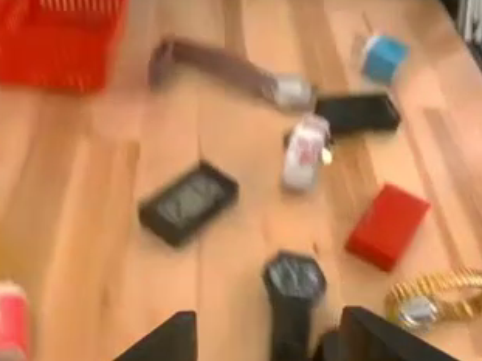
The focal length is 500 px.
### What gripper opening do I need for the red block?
0.03 m

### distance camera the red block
0.32 m

